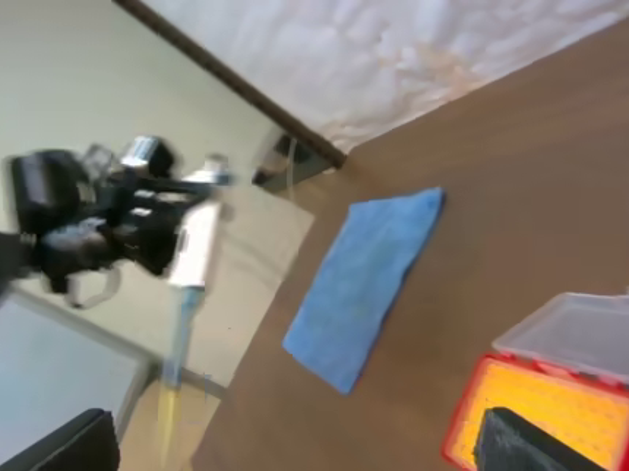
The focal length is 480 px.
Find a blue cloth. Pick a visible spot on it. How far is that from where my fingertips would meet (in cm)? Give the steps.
Where the fingertips would meet: pixel (297, 412), depth: about 9.9 cm
Blue cloth: pixel (378, 246), depth: about 74.7 cm
Forward = object depth - fingertip depth = 74.7 - 9.9 = 64.8 cm
Right of the fingertips: about 12.8 cm
Down from the fingertips: about -6.1 cm
Distance = sqrt(forward^2 + right^2 + down^2) = sqrt(64.8^2 + 12.8^2 + (-6.1)^2) = 66.3 cm
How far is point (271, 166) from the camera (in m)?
1.831
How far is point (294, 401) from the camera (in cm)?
74.5
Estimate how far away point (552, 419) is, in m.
0.288
